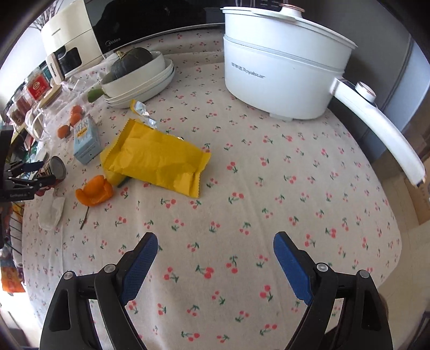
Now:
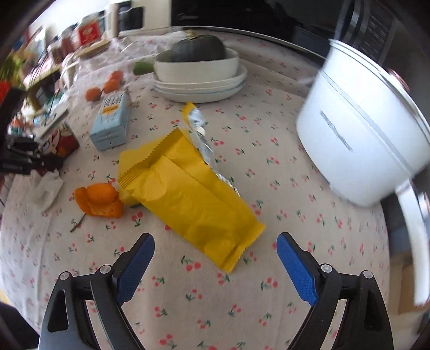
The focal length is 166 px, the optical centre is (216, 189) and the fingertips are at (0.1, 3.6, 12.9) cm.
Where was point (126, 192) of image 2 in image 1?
[110, 172]
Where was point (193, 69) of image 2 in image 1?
[131, 78]
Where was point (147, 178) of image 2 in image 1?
[120, 155]
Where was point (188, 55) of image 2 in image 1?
[123, 71]
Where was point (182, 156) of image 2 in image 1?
[138, 132]
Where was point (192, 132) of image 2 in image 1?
[138, 116]
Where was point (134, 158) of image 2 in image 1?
[109, 149]
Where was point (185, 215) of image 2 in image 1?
[149, 165]
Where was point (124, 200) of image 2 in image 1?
[111, 181]
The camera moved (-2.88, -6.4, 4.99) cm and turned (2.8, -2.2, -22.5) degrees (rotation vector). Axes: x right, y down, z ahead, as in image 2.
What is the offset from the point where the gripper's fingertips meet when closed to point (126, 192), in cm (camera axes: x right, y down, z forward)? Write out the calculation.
In image 1: (110, 172)
Lens distortion: too large to triangulate
Estimated depth ≈ 14.0 cm
Right of the camera ≈ -8.5 cm
Down from the camera ≈ 0.3 cm
Offset = (right, down, depth) - fingertips = (-8.5, 0.3, 14.0) - (0.1, 3.6, 12.9) = (-8.6, -3.3, 1.1) cm
Between the fingers? no
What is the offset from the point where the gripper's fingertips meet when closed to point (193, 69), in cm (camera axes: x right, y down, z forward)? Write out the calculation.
In image 1: (131, 78)
Lens distortion: too large to triangulate
Estimated depth ≈ 19.1 cm
Right of the camera ≈ -3.3 cm
Down from the camera ≈ -17.3 cm
Offset = (right, down, depth) - fingertips = (-3.3, -17.3, 19.1) - (0.1, 3.6, 12.9) = (-3.4, -20.9, 6.2) cm
Between the fingers? no
